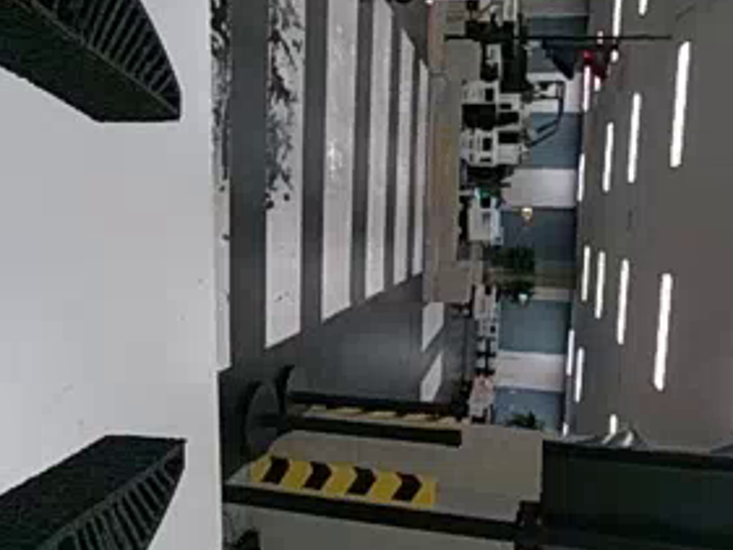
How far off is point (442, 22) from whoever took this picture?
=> 635.2 cm.
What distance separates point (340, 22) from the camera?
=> 327.5 cm.
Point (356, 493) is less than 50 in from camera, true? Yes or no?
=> No.
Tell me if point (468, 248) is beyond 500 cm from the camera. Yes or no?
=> Yes.
